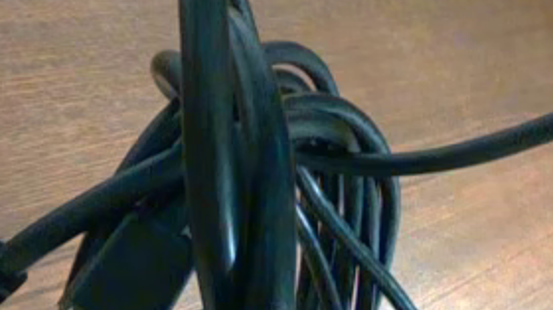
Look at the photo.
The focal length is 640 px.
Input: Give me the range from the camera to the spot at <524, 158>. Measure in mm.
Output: 502 millimetres.
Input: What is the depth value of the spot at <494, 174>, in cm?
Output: 47.3 centimetres.
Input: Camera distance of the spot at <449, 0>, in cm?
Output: 50.8 centimetres.
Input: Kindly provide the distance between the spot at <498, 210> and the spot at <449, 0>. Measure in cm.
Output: 16.9 centimetres.
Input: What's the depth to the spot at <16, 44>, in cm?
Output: 29.6 centimetres.
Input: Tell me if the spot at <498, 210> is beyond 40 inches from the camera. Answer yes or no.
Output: No.
